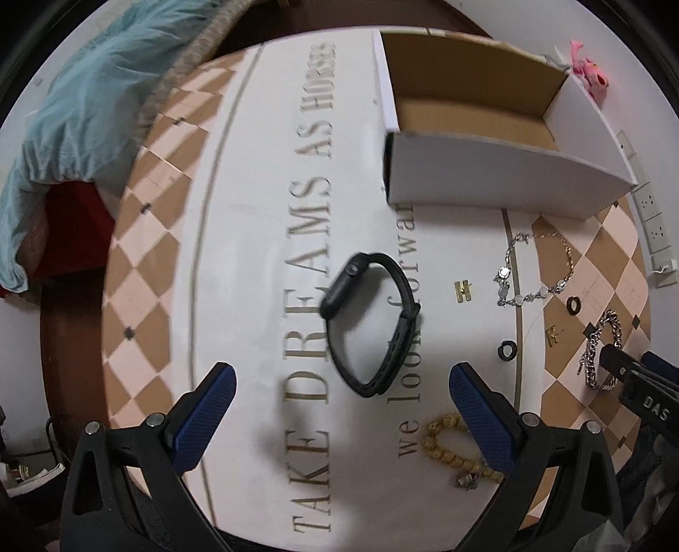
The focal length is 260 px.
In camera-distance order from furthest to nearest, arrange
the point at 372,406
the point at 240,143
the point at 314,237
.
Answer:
the point at 240,143
the point at 314,237
the point at 372,406

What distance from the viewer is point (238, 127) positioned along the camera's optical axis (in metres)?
0.193

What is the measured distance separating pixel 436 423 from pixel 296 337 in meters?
0.101

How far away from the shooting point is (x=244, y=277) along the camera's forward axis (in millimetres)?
165

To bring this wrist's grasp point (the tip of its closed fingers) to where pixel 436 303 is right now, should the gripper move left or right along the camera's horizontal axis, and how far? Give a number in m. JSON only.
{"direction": "right", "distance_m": 0.057}

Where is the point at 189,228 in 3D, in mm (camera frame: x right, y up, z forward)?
(-122, 49, 179)

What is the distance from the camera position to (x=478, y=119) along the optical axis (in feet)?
0.539

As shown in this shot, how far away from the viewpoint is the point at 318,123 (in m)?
0.182

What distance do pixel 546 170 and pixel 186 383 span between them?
269 millimetres

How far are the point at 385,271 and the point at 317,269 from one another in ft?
0.137

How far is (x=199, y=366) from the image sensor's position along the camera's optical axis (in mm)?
159

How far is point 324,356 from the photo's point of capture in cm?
15.0

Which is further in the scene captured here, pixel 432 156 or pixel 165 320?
pixel 165 320

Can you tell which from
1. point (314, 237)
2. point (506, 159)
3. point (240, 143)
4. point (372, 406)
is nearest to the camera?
point (506, 159)

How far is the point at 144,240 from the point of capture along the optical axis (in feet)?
0.606

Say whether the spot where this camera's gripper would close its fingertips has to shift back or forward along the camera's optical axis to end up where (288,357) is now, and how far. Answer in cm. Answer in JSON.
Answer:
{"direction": "forward", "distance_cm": 2.2}

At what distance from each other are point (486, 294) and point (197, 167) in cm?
25.3

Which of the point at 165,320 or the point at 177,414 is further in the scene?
the point at 165,320

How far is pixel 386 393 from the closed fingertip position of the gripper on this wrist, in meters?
0.039

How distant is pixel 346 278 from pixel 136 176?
0.905 ft

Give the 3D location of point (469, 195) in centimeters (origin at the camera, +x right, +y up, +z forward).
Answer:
(7.9, 5.9, 14.2)

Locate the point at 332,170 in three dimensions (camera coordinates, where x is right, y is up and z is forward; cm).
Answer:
(-0.7, 8.4, 17.1)

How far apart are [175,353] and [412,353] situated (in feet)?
0.549

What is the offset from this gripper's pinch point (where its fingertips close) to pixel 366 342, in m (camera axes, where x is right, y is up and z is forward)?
(0.015, 0.004, 0.019)

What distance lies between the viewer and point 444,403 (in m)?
0.138

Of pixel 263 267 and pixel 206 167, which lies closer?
pixel 263 267

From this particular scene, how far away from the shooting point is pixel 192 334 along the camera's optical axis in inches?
6.42
